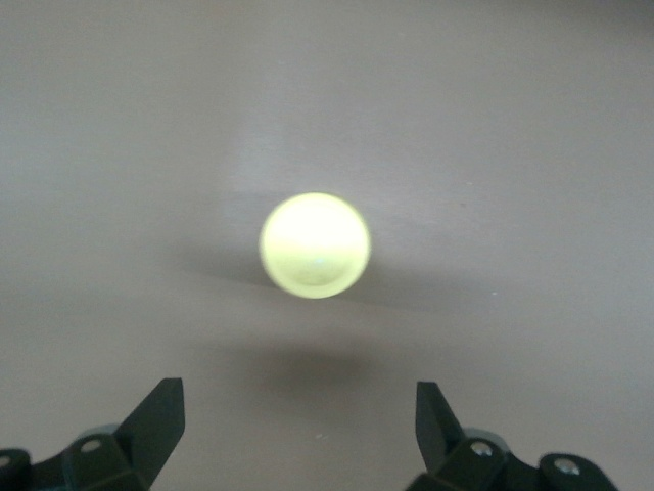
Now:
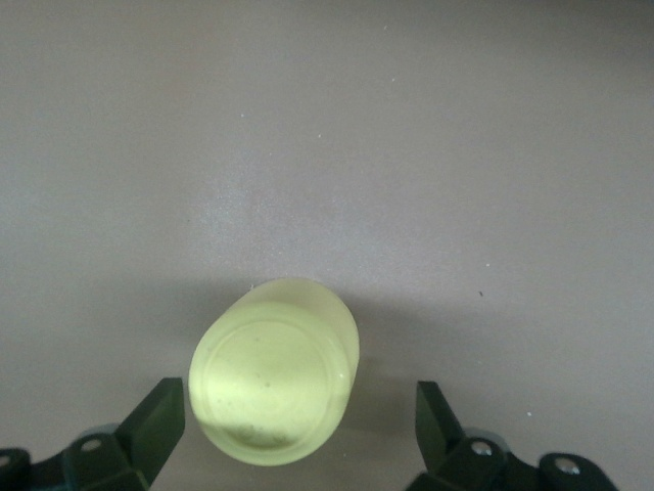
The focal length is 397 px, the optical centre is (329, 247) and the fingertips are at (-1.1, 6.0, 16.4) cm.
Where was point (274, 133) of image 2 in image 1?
[306, 78]
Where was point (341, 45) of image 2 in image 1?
[362, 4]
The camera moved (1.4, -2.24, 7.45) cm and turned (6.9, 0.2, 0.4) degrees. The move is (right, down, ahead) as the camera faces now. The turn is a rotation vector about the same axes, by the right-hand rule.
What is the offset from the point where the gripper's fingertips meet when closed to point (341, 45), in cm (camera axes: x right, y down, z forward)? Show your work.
Same point in image 1: (362, 4)
Lens distortion: small
Corrected for the turn = (362, 4) rotated by (-6.9, -0.2, -0.4) degrees = (357, 65)
Shift in y = 65 - 45 = 20 px
Pixels from centre = 65 - 247 = -182 px
Depth = (focal length * move down - pixels from centre * move ahead) / shift = (397 * (-2.24) - (-182) * 7.45) / 20 = (-889.28 - (-1355.9)) / 20 = 466.62 / 20 = 23.3 cm
Right of the camera = (x - centre x) * depth / focal length = (341 - 329) * 23.3 / 397 = 0.7 cm
Down from the camera = (y - centre y) * depth / focal length = (45 - 247) * 23.3 / 397 = -11.9 cm
Offset = (right, down, depth) - fingertips = (0.7, -11.9, 23.3) - (-1.1, 6.0, 16.4) = (1.8, -17.9, 6.9) cm
Between the fingers? no
